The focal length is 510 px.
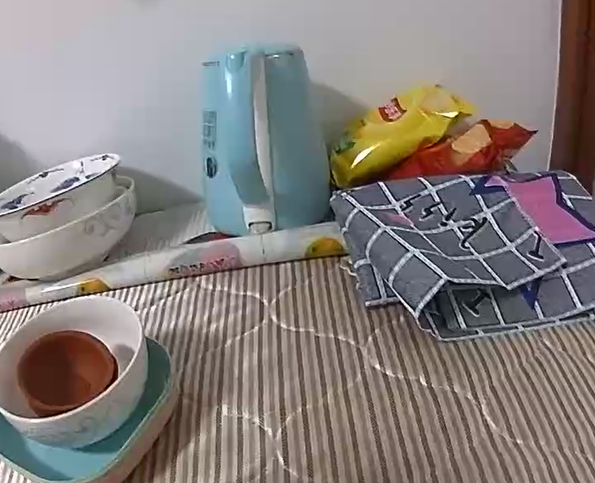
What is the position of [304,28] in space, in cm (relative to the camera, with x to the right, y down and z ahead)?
(0.6, -27.3, 60.7)

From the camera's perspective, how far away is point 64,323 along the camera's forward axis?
366 mm

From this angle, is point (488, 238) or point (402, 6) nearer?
point (488, 238)

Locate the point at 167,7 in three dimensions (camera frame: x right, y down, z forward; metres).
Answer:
(-0.159, -0.301, 0.577)

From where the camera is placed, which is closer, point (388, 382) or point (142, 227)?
point (388, 382)

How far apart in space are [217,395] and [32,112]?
0.485 meters

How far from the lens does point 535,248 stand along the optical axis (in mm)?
440

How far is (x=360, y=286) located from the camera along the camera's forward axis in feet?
1.492

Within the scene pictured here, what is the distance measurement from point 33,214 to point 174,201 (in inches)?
9.18

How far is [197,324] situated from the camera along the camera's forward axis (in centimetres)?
45.4

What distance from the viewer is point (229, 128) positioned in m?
0.450

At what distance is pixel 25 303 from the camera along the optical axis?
0.512 m

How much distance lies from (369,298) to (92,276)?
289 millimetres

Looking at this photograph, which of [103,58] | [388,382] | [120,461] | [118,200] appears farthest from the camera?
[103,58]

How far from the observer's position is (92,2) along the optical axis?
559 mm

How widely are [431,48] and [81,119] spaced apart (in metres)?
0.458

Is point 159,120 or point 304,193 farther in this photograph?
point 159,120

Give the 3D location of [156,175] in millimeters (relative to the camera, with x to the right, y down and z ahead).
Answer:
(-189, -96, 677)

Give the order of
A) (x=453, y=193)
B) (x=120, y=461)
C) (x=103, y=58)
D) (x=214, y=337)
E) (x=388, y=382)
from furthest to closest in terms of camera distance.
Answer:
1. (x=103, y=58)
2. (x=453, y=193)
3. (x=214, y=337)
4. (x=388, y=382)
5. (x=120, y=461)

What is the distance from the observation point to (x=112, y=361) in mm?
336

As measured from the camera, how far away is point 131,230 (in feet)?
2.091

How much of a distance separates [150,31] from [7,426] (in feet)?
1.566

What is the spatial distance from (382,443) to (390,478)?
0.029 meters
